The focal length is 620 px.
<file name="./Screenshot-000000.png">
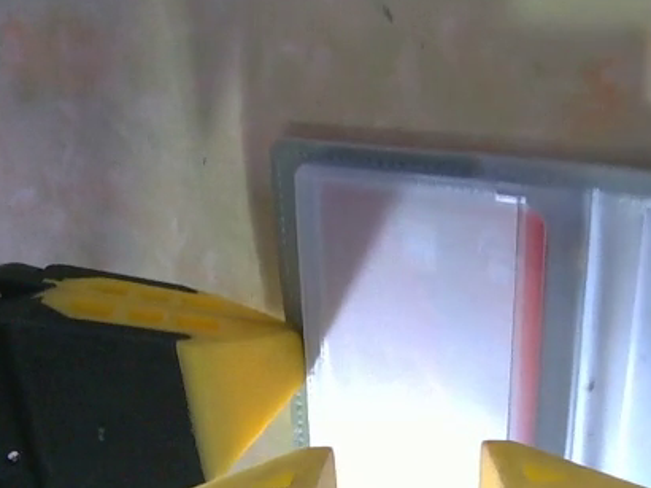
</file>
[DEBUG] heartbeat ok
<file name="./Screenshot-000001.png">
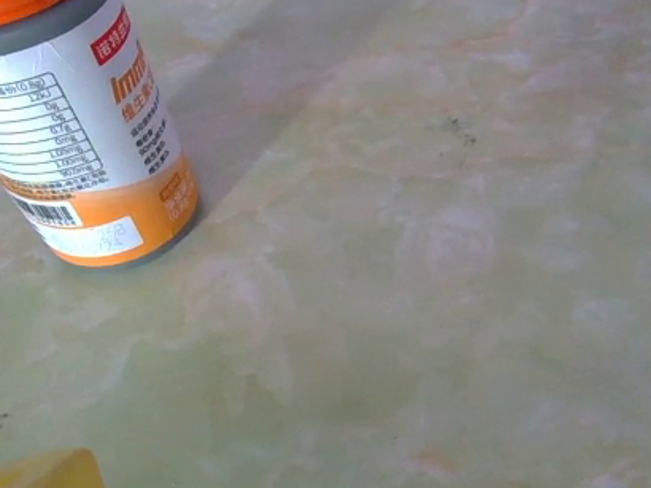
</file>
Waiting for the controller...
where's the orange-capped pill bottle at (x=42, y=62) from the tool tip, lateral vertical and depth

left by 86 millimeters, then up by 47 millimeters, then forward by 80 millimeters

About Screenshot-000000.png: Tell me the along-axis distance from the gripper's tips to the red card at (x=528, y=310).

33 millimeters

